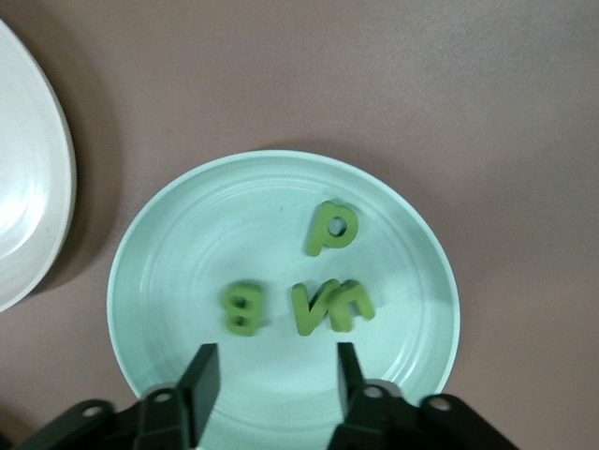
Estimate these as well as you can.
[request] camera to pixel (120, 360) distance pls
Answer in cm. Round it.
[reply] 21 cm
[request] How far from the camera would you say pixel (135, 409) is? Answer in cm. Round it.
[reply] 12 cm
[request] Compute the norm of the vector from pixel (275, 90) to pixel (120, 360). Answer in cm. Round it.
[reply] 18 cm
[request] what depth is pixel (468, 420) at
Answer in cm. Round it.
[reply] 10 cm
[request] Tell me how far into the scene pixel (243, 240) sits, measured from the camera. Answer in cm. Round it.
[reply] 22 cm
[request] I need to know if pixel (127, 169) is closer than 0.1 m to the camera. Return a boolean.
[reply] False
